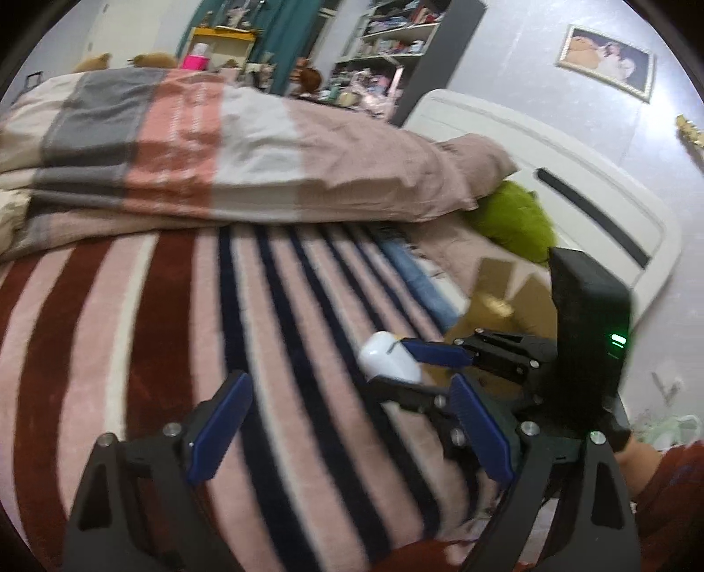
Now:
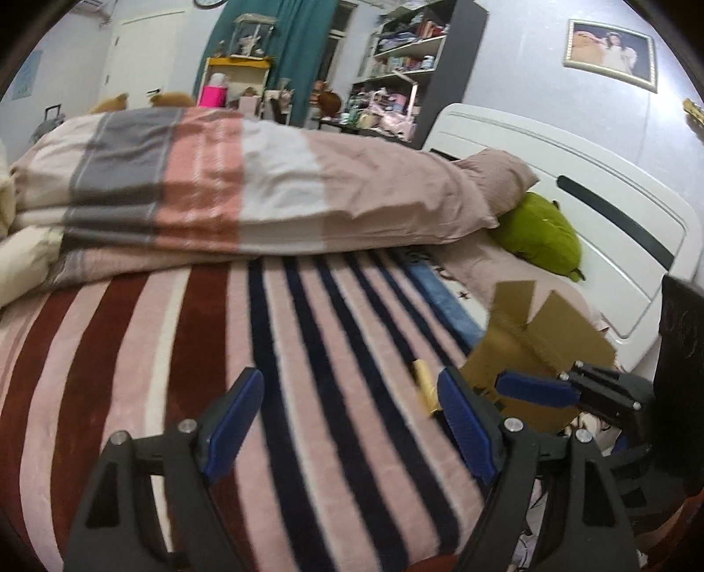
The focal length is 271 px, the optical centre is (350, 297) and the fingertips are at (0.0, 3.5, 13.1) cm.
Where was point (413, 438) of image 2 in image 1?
[388, 416]
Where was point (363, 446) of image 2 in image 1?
[339, 425]
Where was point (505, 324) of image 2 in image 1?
[487, 303]
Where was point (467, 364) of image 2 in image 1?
[446, 340]
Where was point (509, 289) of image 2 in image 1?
[493, 267]
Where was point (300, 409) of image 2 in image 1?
[271, 383]
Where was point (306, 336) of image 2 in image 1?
[277, 305]
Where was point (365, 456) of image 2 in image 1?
[342, 435]
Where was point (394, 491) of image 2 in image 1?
[374, 474]
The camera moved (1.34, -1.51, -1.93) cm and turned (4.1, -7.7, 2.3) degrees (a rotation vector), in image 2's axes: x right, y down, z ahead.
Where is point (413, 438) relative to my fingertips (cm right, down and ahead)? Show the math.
Match in image 1: (388, 416)
Lens distortion: too large to triangulate
Estimated depth ≈ 28.2 cm
Right of the camera ≈ 7.4 cm
Down from the camera ≈ 16.5 cm
Offset = (right, down, depth) - fingertips = (7.4, 16.5, 28.2) - (0.0, 3.5, 13.1) = (7.4, 13.0, 15.1) cm
Between the fingers? no
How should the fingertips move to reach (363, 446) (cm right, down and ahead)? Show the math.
Match in image 1: (339, 425)
Lens distortion: too large to triangulate
Estimated depth ≈ 26.0 cm
Right of the camera ≈ 1.4 cm
Down from the camera ≈ 16.0 cm
Offset = (right, down, depth) - fingertips = (1.4, 16.0, 26.0) - (0.0, 3.5, 13.1) = (1.4, 12.5, 12.9) cm
Between the fingers? no
